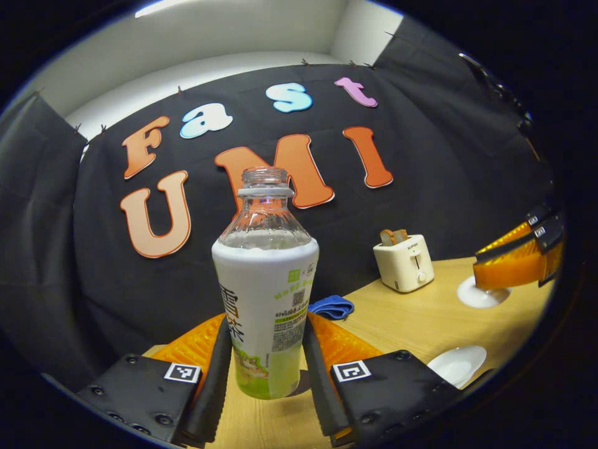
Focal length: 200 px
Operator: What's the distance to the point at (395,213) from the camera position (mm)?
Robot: 727 mm
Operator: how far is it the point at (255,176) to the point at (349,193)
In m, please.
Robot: 0.657 m
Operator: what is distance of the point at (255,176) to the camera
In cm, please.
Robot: 9.6 cm
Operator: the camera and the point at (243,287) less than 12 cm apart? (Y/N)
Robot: Y
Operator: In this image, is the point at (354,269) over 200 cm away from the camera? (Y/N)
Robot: N
